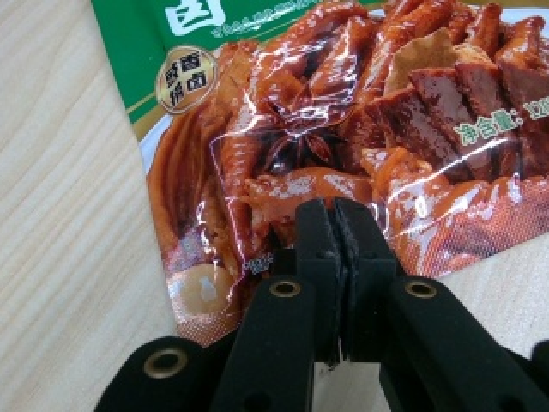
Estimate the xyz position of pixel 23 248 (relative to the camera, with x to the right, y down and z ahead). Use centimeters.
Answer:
(-8.2, 1.4, 12.6)

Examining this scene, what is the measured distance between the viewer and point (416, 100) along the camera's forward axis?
116 mm

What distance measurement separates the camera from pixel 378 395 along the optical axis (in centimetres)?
9.8

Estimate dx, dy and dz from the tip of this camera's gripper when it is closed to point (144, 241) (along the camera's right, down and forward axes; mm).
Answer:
(-58, 4, 9)

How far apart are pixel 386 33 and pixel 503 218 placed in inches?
2.89

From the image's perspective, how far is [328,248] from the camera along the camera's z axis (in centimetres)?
7.6

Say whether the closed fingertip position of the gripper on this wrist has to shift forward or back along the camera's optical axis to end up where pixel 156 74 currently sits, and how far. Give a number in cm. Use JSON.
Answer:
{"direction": "forward", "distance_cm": 2.4}

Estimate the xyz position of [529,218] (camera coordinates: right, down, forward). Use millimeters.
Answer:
(75, 4, 105)

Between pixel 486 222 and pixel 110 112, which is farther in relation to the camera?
pixel 110 112

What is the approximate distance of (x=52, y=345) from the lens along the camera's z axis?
4.46 inches

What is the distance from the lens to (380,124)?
0.374 feet

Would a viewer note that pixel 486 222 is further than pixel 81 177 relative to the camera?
No

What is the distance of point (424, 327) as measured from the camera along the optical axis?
0.193 feet

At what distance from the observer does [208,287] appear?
0.348 feet

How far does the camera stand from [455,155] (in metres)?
0.110

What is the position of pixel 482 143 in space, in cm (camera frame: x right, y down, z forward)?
(6.4, -1.9, 11.0)

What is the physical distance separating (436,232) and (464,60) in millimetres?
62

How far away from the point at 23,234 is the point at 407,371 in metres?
0.126

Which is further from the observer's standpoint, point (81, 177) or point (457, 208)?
point (81, 177)

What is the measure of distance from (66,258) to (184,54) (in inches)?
3.15

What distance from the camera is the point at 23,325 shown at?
11.7 cm

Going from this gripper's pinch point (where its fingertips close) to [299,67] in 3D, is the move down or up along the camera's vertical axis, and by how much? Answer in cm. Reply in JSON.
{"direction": "up", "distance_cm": 5.5}

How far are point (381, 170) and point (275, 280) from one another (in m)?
0.055

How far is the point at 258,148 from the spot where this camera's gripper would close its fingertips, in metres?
0.033

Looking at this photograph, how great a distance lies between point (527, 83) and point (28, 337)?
6.97 inches
